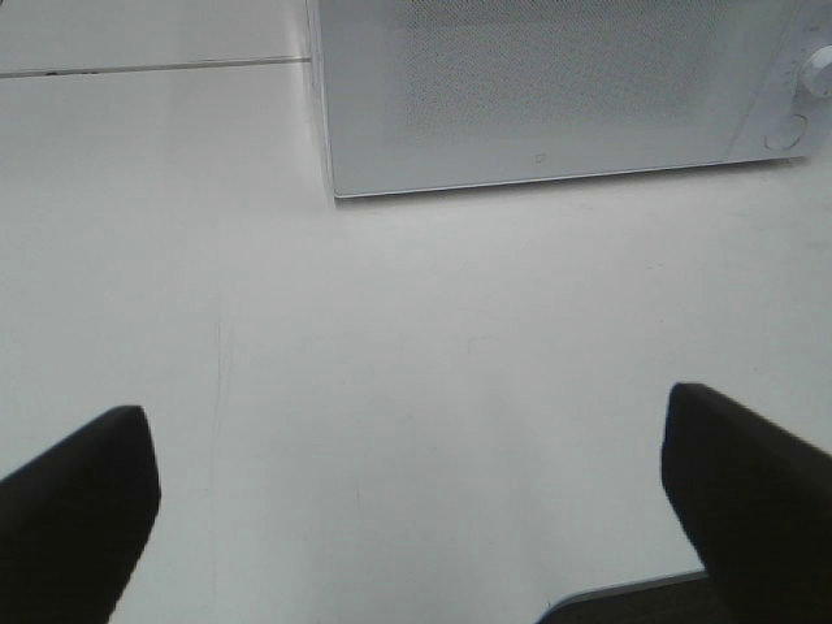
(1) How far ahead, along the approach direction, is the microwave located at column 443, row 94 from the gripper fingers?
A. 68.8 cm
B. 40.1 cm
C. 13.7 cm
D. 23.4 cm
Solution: B.
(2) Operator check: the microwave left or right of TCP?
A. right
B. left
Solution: A.
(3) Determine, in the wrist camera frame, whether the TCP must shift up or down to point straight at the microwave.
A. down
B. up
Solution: B.
